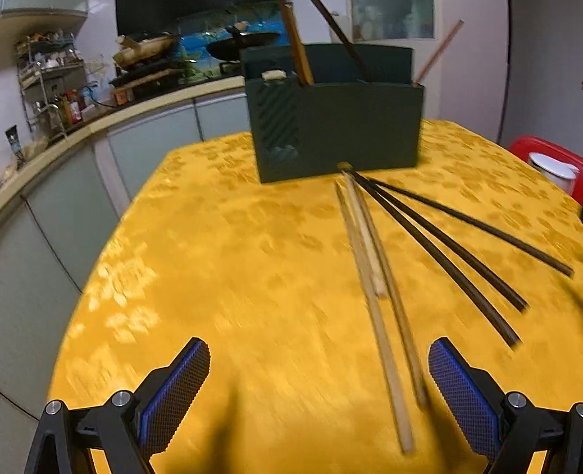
distance camera to the point at <522, 115>	141cm
depth of the point at <166, 179>	40cm
Euclidean the point at <522, 115>–the point at <498, 397>	238cm
dist the point at <502, 94> to the point at <534, 276>	95cm
depth order the point at <337, 402> vs the point at <498, 397> - farther	The point at <337, 402>
the point at <502, 94> depth	69cm
the point at <534, 276> camera depth	17cm
real distance the point at <337, 402> to the point at <259, 254>	14cm
